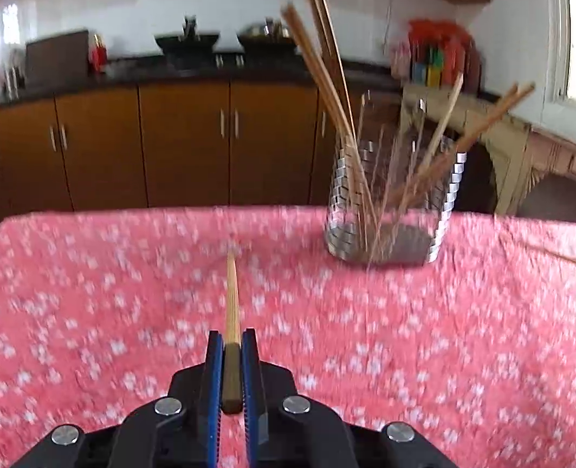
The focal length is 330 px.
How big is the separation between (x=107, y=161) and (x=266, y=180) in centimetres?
71.3

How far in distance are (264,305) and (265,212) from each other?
17.4 cm

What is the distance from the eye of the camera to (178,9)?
1.456 meters

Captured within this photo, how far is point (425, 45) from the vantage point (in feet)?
5.573

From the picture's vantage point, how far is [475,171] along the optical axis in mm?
1305

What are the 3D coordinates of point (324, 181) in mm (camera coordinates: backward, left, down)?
(-1558, -173, -245)

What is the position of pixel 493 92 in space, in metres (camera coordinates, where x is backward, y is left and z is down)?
(-1.623, -1.280, -0.862)

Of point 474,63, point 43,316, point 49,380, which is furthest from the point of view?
point 474,63

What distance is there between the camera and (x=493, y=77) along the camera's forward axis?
158.7 centimetres

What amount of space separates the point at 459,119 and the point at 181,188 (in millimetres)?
1167

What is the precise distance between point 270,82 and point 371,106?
1.072 metres

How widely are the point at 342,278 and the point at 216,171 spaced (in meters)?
1.198

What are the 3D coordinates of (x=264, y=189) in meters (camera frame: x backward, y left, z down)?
(-1.515, 0.103, -0.204)

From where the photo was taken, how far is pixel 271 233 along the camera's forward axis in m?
0.384

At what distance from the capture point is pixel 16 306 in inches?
8.84

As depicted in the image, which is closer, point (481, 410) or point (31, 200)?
point (481, 410)

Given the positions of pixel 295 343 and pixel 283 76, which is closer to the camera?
pixel 295 343

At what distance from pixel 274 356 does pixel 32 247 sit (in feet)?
0.984

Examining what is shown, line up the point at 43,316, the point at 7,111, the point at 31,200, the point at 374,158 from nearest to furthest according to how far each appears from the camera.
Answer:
1. the point at 43,316
2. the point at 374,158
3. the point at 7,111
4. the point at 31,200

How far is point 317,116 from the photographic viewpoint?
1.391m

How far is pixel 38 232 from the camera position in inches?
12.89

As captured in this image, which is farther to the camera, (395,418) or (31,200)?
(31,200)

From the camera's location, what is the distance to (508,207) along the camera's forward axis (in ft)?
2.723
